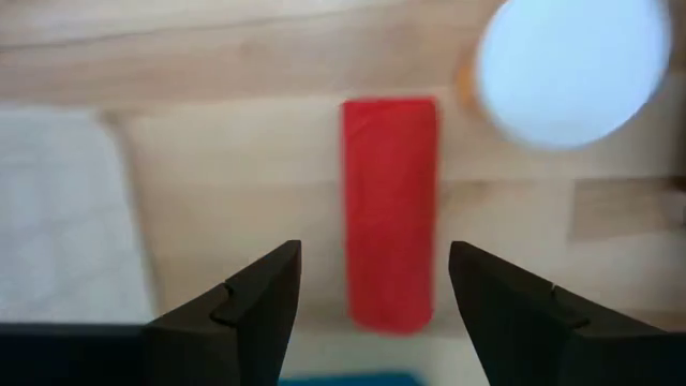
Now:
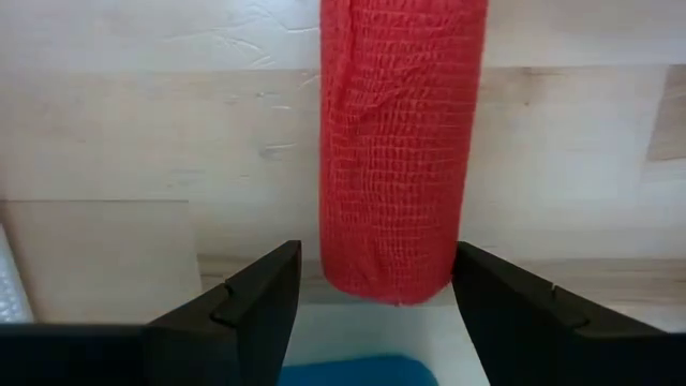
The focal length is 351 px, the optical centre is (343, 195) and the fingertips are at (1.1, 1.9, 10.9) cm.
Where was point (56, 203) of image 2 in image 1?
[184, 260]
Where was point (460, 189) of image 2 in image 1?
[429, 254]
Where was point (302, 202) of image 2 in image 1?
[334, 265]
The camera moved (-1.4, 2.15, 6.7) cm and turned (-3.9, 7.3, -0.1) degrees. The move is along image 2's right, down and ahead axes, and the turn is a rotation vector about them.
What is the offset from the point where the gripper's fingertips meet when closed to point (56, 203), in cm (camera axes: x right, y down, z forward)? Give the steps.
Same point in image 1: (184, 260)
Lens distortion: small
Without the rotation = (184, 260) rotated by (3.9, -7.3, 0.1) degrees = (128, 239)
Disparity in x = 128 − 56 = 72 px
Pixels from centre = 128 − 343 = -215 px
Depth = (focal length × move right − pixels from centre × move ahead) / disparity = (351 × (-1.4) − (-215) × 6.7) / 72 = (-491.4 − (-1440.5)) / 72 = 949.1 / 72 = 13.2 cm
Right of the camera ≈ -11.0 cm
Down from the camera ≈ 0.3 cm
From the fingertips = (right, down, depth) − fingertips = (-11.0, 0.3, 13.2) − (1.1, 1.9, 10.9) = (-12.1, -1.6, 2.3) cm
Between the fingers? no
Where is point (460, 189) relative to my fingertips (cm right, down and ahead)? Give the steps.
Same point in image 1: (429, 254)
Lens distortion: small
Without the rotation = (429, 254) rotated by (3.9, -7.3, 0.1) degrees = (382, 229)
Disparity in x = 382 − 460 = -78 px
Pixels from centre = 382 − 343 = 39 px
Depth = (focal length × move right − pixels from centre × move ahead) / disparity = (351 × (-1.4) − 39 × 6.7) / (-78) = (-491.4 − 261.3) / (-78) = -752.7 / (-78) = 9.7 cm
Right of the camera = (x − centre x) × depth / focal length = (460 − 343) × 9.7 / 351 = 3.2 cm
Down from the camera = (y − centre y) × depth / focal length = (189 − 195) × 9.7 / 351 = -0.2 cm
From the fingertips = (right, down, depth) − fingertips = (3.2, -0.2, 9.7) − (1.1, 1.9, 10.9) = (2.1, -2.1, -1.2) cm
Between the fingers? no
